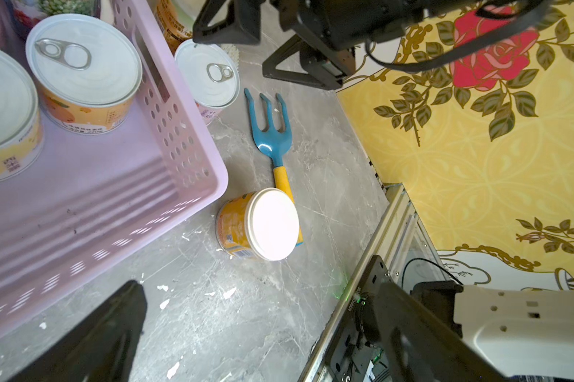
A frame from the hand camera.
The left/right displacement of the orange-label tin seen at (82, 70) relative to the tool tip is 5.3 inches left.
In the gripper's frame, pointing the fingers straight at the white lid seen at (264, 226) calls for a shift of 0.3 inches right and 2.9 inches down.
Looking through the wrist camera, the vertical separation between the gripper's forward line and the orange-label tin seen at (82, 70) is 2.3 inches up.
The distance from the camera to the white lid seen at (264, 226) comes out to 9.3 inches.
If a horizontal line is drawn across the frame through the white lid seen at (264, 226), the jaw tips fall below it.
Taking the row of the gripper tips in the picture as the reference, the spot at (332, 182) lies above it.
